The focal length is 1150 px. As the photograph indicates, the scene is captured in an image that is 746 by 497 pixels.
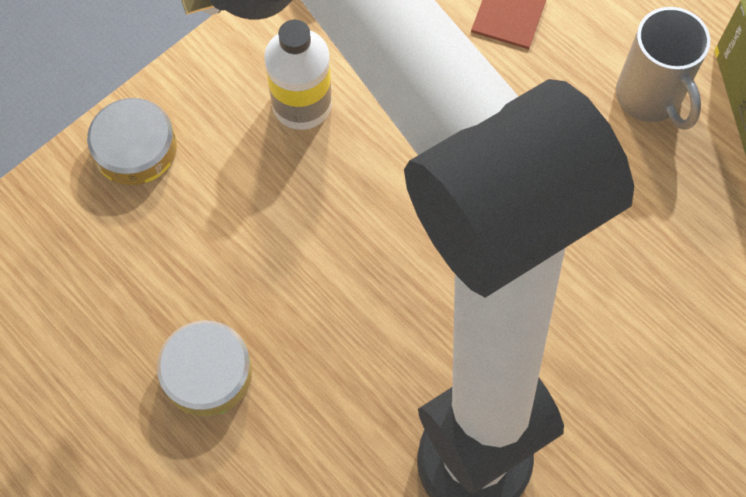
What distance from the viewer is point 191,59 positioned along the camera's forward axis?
121.2 centimetres

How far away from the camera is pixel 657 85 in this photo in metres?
1.119

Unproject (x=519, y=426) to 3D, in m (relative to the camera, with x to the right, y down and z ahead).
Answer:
(0.107, 0.130, 0.837)

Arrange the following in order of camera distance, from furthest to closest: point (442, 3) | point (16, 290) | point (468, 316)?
point (442, 3) → point (16, 290) → point (468, 316)

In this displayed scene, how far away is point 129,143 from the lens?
3.722ft

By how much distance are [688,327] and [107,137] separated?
0.597 m

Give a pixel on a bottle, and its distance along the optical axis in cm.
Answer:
[298, 76], 109.1 cm

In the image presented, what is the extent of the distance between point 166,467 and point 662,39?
644 mm

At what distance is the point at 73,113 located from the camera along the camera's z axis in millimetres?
2054

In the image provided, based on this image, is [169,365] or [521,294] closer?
[521,294]

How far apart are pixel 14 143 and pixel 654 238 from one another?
4.236 feet

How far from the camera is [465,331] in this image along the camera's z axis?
699mm

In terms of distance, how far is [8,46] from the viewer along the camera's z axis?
210.6cm

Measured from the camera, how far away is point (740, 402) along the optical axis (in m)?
1.073

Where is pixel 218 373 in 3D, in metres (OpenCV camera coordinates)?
(-0.141, 0.114, 1.046)

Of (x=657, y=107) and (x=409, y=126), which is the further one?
(x=657, y=107)

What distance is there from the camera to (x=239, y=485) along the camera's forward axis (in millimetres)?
1042

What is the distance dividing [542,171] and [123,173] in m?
0.671
